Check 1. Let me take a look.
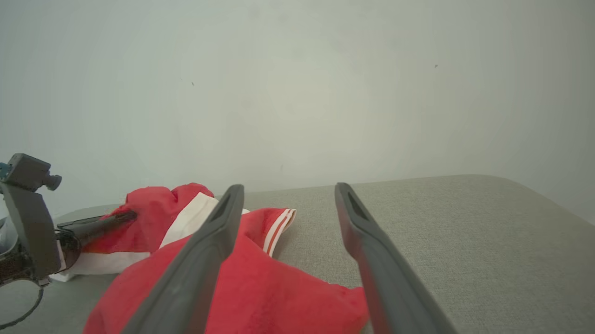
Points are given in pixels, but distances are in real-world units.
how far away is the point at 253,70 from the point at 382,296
584mm
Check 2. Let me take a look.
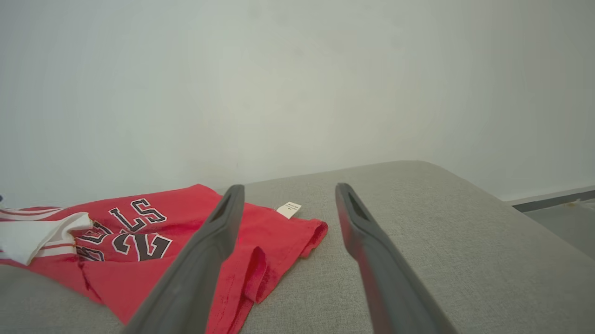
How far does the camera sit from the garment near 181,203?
383mm
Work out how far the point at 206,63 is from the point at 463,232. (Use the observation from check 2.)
635mm
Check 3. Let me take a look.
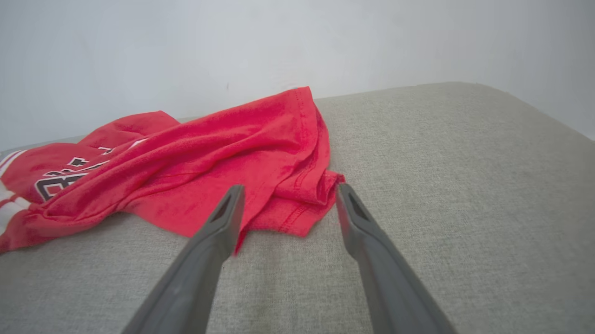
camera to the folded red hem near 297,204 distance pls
173mm
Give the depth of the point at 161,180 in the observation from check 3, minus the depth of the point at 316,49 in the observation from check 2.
-364mm
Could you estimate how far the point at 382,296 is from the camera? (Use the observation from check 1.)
62mm
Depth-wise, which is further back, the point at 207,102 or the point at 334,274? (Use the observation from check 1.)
the point at 207,102
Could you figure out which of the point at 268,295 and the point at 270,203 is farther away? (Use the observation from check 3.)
the point at 270,203
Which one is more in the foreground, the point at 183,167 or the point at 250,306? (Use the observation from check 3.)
the point at 250,306
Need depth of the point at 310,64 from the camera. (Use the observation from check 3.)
475mm
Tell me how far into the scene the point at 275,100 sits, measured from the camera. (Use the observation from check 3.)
254mm
